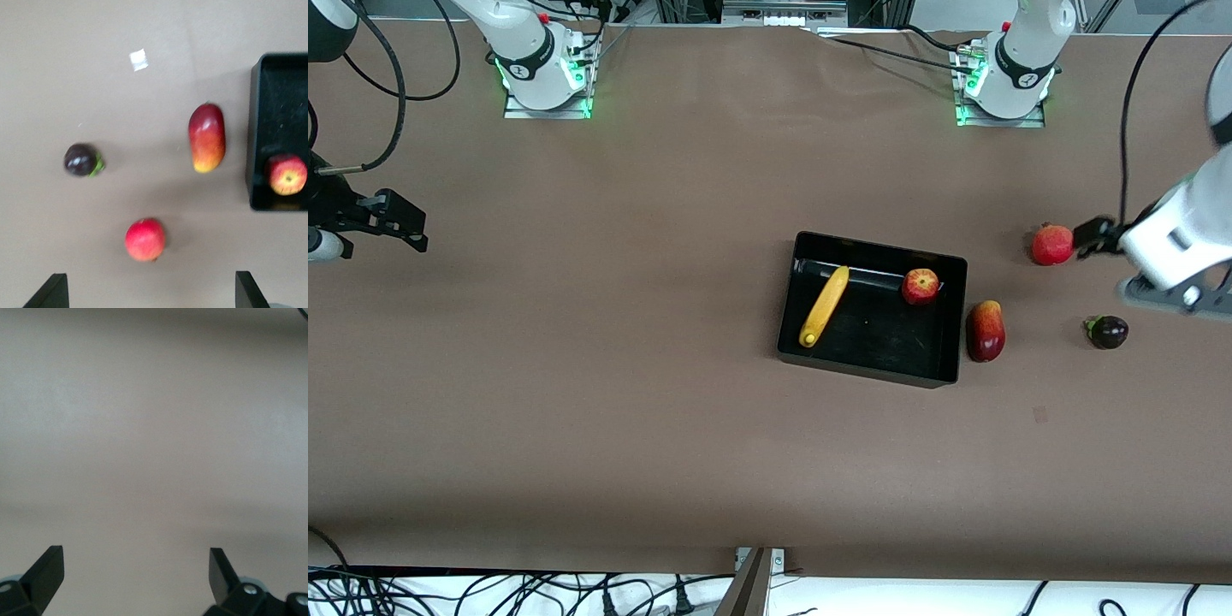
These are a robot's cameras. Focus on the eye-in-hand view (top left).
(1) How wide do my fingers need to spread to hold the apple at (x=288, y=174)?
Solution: 6.4 centimeters
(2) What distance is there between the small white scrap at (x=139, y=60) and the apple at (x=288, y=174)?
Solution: 31.9 centimeters
